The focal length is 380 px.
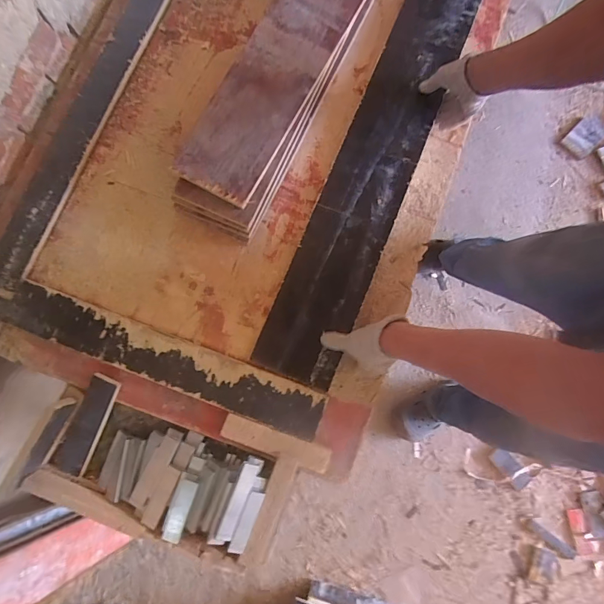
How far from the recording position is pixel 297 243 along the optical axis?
724 millimetres

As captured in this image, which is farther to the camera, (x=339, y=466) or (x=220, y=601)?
(x=220, y=601)

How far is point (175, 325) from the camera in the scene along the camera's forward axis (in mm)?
689

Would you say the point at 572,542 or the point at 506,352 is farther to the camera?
the point at 572,542

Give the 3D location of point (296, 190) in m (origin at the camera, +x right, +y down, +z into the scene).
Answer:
(-0.010, -0.218, 0.744)

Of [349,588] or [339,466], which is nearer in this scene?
[339,466]

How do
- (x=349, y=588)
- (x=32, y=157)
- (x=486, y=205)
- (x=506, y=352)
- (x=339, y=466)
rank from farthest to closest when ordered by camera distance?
(x=486, y=205)
(x=349, y=588)
(x=32, y=157)
(x=339, y=466)
(x=506, y=352)

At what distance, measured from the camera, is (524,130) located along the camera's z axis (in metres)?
1.49

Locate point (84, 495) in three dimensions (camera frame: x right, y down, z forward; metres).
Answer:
(-0.372, 0.330, 0.648)

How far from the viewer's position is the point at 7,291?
674mm

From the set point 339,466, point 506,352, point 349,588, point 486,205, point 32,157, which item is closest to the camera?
point 506,352

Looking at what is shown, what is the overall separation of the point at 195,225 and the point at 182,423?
1.192 feet

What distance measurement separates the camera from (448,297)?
4.535ft

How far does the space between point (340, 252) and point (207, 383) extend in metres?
0.34

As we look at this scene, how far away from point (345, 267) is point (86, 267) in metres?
0.48

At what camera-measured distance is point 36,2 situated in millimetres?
683

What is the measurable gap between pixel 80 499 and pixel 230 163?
63.0 cm

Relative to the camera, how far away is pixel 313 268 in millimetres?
705

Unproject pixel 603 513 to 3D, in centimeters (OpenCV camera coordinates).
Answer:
(98.5, 69.2, 123.8)

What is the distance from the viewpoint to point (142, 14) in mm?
824

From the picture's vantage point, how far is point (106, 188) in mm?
738

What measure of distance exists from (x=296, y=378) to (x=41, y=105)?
74.5cm

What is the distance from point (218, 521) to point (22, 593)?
546 millimetres
